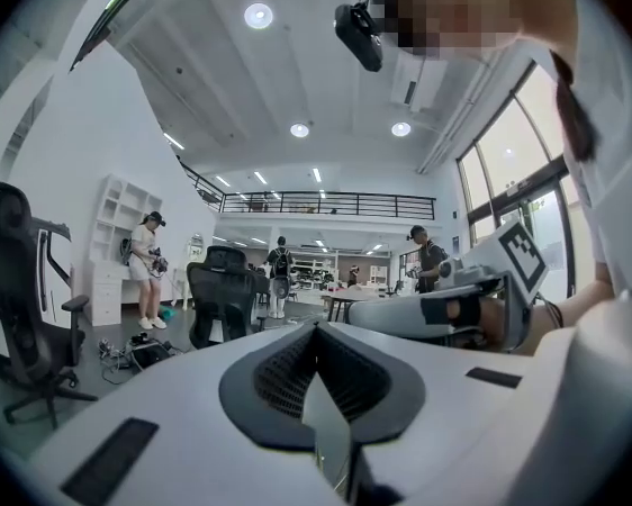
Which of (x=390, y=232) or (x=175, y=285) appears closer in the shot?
(x=175, y=285)

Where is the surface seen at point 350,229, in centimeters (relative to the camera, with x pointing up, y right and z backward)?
(68.0, 101.5, -491.6)

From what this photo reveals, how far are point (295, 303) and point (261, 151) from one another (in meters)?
5.304

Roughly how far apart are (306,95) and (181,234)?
4767 millimetres

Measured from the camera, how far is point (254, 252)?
7.164 metres

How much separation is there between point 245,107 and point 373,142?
430.4 cm

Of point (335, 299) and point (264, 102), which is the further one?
point (264, 102)

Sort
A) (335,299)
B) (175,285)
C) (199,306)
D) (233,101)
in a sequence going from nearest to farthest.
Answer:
(199,306) → (335,299) → (175,285) → (233,101)

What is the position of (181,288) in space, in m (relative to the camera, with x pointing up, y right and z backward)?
(-0.741, -2.668, -2.838)

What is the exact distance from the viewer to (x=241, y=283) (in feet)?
3.369

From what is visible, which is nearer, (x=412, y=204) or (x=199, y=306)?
(x=199, y=306)

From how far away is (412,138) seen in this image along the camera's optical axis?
4.367 metres

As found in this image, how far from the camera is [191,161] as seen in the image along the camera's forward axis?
5.545m

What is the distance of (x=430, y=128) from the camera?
132.66 inches

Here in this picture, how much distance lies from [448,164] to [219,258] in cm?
582.4

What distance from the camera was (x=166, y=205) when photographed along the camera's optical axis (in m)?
2.298

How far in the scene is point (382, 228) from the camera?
478.8cm

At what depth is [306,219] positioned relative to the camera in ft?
16.601

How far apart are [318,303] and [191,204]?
14.048ft

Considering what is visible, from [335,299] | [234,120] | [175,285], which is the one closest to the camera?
[335,299]

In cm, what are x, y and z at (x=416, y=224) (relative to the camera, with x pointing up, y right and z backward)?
(82.7, 299.4, -456.6)

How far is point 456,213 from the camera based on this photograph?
3.646 meters

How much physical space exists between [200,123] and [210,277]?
6.652 m
